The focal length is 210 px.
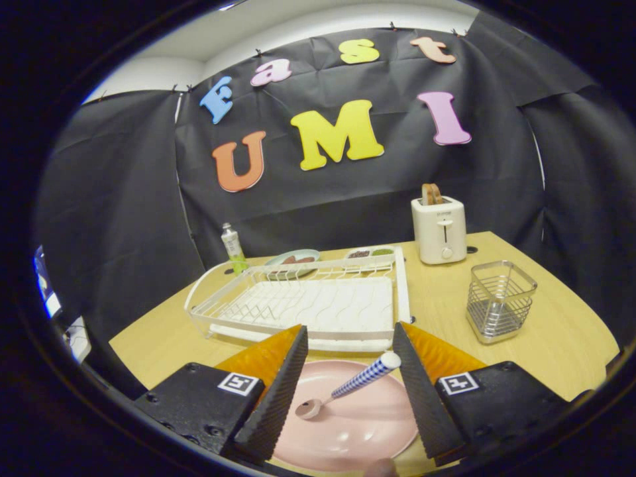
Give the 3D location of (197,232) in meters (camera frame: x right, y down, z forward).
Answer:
(-0.672, -0.039, 1.038)

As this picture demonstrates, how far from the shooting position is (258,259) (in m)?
0.915

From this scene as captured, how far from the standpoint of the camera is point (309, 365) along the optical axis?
0.734 ft

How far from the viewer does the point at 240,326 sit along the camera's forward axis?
289 mm

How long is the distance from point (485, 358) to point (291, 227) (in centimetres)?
83.7

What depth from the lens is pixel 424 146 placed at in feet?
2.183

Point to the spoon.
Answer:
(350, 386)

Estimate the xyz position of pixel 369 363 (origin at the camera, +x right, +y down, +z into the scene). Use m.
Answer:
(0.062, 0.195, 0.237)

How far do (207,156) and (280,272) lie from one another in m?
0.835

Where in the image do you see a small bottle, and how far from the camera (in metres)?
(232, 248), 0.673 metres

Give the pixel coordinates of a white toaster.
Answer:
[439,228]

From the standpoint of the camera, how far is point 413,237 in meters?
0.769

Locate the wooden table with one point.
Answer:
[558,344]

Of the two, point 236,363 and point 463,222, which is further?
point 463,222

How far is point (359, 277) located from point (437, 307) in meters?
0.218

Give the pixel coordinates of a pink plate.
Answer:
(353, 424)

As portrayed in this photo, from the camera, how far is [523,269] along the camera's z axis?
303 mm

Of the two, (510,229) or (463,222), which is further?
(510,229)

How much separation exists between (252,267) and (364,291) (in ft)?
1.015

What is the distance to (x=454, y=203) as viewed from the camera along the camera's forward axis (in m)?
0.442

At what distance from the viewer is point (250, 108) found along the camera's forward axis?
0.794 m

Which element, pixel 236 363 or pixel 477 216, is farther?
pixel 477 216

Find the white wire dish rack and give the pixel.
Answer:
[303,301]
